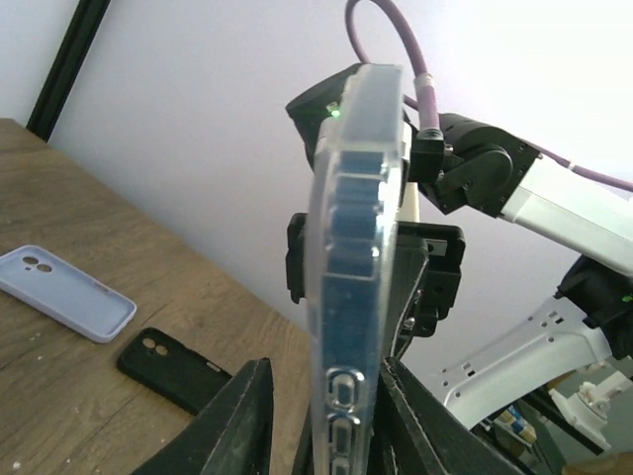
How far does the camera sit from pixel (442, 386)? No need to be exact. -> 42 centimeters.
What's the range from the camera to pixel (214, 341)? No need to be exact. -> 55 centimeters.
How far are pixel (491, 375) and pixel (568, 24) from each other? No need to be exact. -> 54 centimeters.
What's the distance from my viewpoint to pixel (491, 375)? No need to be exact. -> 40 centimeters.
